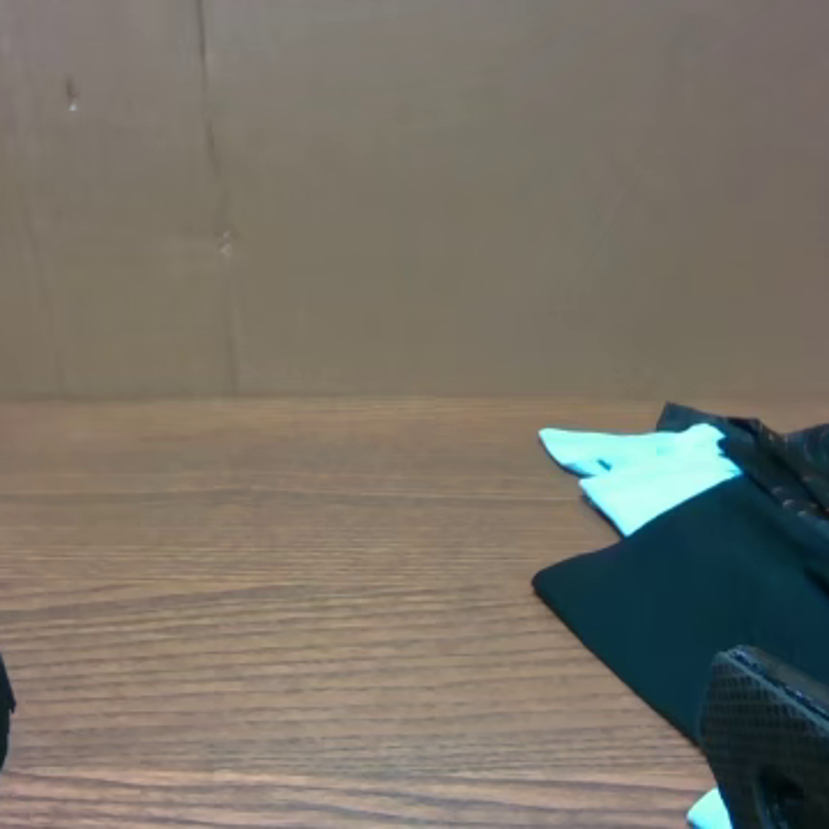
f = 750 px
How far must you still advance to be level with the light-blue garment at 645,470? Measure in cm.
35.5 cm
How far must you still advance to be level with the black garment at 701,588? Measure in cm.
23.8 cm
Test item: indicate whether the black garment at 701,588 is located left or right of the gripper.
right
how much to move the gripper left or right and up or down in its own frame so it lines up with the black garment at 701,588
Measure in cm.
right by 17.5 cm and down by 16.9 cm
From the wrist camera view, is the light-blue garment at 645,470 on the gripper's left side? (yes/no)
no
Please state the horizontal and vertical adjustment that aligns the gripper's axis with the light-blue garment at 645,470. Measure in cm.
right by 18.6 cm and down by 16.5 cm
